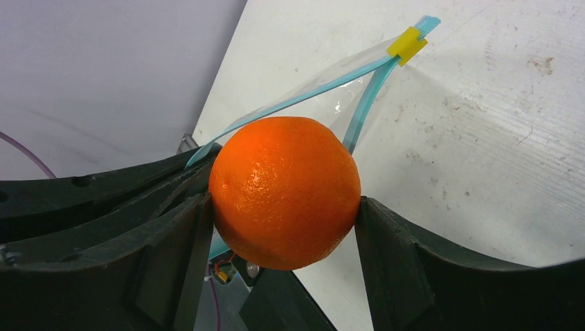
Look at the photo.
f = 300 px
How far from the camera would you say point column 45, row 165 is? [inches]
22.2 in
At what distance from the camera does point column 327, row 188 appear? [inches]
4.8 in
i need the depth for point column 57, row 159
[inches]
22.4 in
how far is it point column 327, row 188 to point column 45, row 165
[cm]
65.6 cm
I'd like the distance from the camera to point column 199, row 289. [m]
0.123 m
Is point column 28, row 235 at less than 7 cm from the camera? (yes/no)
no
